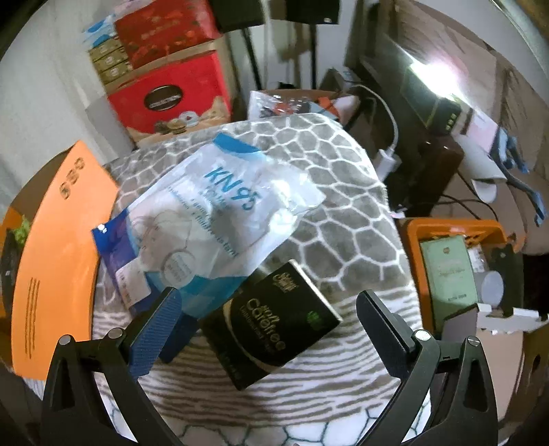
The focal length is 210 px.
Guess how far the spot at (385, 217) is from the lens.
6.8 in
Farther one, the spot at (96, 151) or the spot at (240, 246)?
the spot at (96, 151)
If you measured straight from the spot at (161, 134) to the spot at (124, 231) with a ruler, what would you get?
20.0 in
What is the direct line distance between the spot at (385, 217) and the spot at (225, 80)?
23.1 in
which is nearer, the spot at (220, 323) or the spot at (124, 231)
the spot at (220, 323)
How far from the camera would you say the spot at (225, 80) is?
19.8 in
